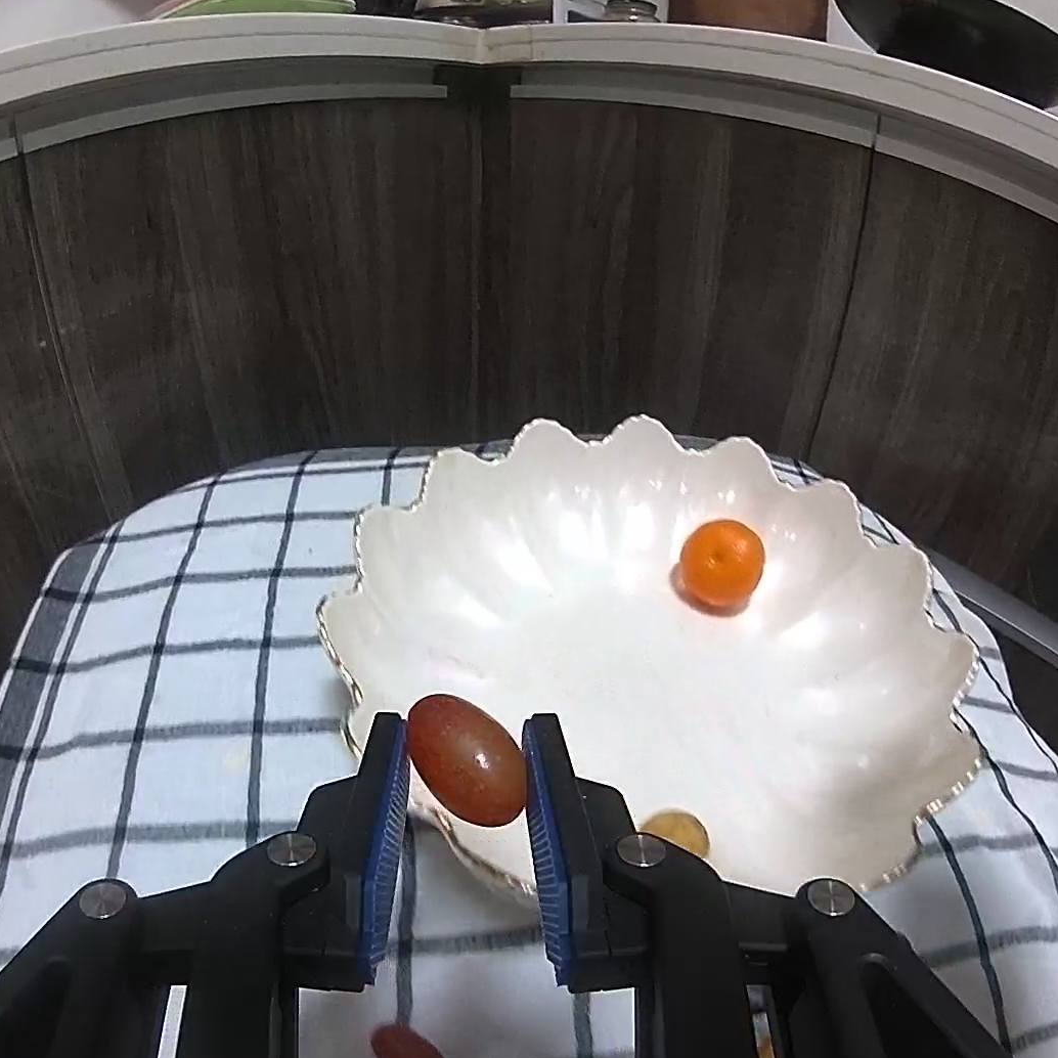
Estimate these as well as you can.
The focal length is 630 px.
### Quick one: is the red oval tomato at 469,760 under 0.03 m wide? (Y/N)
Y

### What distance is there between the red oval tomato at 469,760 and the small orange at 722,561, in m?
0.236 m

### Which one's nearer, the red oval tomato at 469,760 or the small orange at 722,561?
The red oval tomato

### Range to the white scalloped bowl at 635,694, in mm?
281 mm

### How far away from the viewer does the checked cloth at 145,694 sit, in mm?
280 mm

